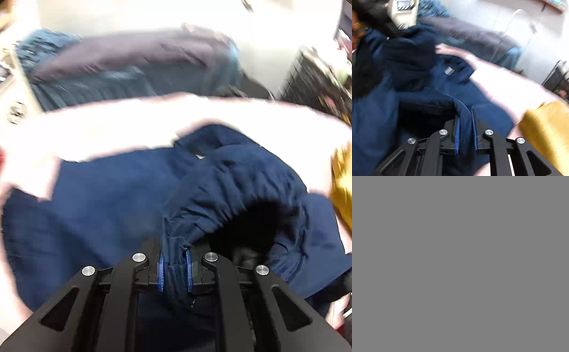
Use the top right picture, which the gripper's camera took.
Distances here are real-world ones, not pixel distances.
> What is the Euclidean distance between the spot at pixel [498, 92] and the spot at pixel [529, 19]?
130 centimetres
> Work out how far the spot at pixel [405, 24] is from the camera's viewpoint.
99 centimetres
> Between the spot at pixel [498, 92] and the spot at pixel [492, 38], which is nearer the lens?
The spot at pixel [498, 92]
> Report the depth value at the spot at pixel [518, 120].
29 centimetres
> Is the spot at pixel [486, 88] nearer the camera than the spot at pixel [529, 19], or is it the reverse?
The spot at pixel [486, 88]
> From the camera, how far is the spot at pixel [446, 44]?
113 centimetres
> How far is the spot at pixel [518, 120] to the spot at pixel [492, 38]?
79 centimetres
